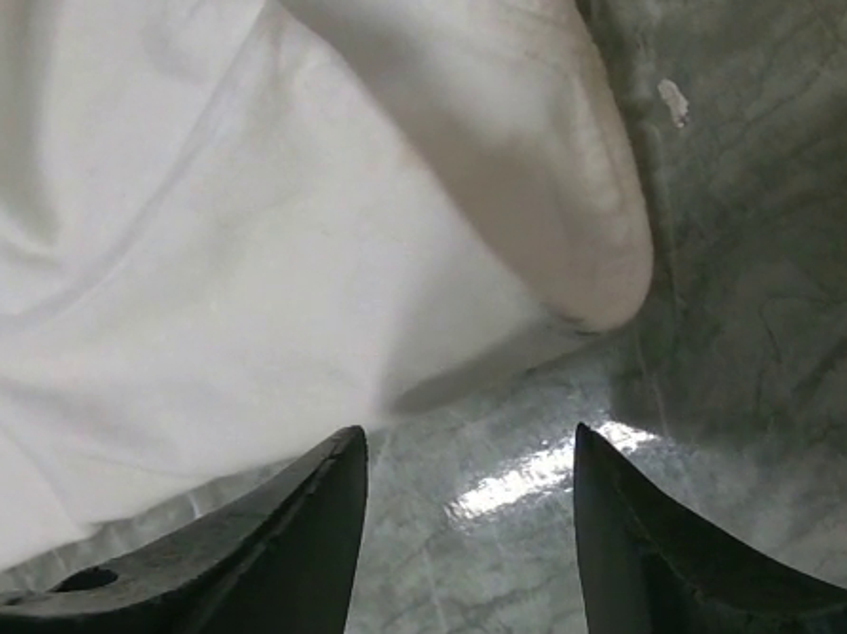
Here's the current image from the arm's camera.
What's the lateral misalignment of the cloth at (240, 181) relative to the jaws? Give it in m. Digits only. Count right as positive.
-0.048
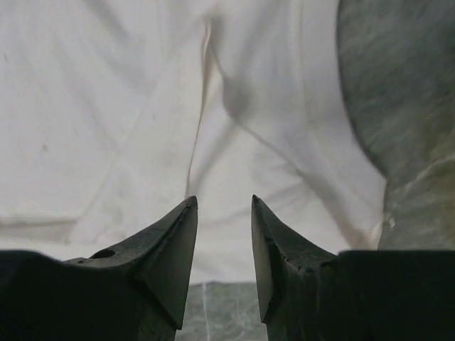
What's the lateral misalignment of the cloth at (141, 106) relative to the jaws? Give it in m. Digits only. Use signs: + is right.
-0.067
